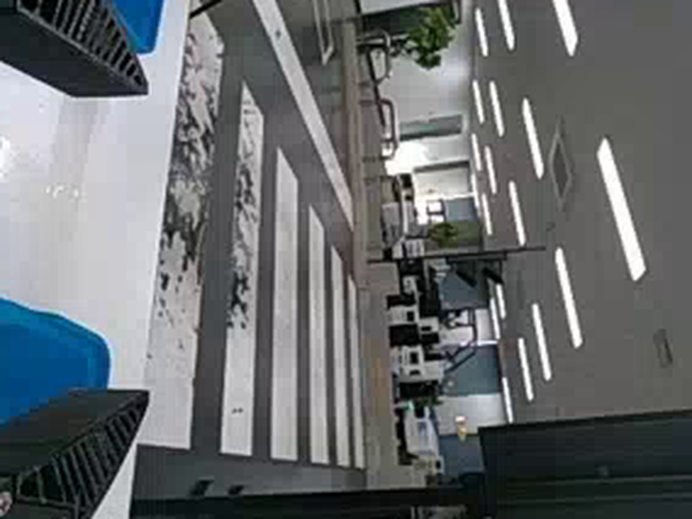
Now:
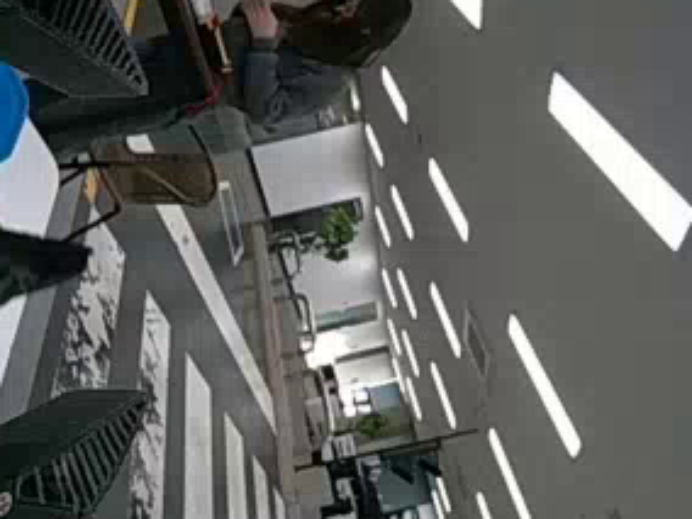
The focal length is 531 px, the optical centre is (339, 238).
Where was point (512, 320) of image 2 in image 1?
[604, 145]
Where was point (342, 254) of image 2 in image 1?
[434, 61]
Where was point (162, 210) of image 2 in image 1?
[256, 0]
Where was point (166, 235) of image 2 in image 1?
[261, 27]
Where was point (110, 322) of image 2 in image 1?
[213, 110]
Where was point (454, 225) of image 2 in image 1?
[562, 35]
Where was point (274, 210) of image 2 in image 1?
[366, 7]
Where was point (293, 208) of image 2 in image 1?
[387, 5]
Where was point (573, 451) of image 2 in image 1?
[636, 275]
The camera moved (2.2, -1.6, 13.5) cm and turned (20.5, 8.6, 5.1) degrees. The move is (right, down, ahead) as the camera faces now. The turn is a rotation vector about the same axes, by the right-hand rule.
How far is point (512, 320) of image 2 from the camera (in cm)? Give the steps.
Match in image 1: (604, 145)
Lens distortion: small
Corrected for the turn = (604, 145) rotated by (-20.5, -8.6, -5.1) degrees = (509, 318)
Shift in x = 509 - 512 = -3 px, too small to triangulate
Estimated depth: about 480.7 cm
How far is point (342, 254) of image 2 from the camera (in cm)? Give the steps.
Match in image 1: (434, 61)
Lens distortion: small
Corrected for the turn = (434, 61) rotated by (-20.5, -8.6, -5.1) degrees = (343, 255)
Shift in x = 343 - 342 = 1 px, too small to triangulate
Estimated depth: about 1014.2 cm
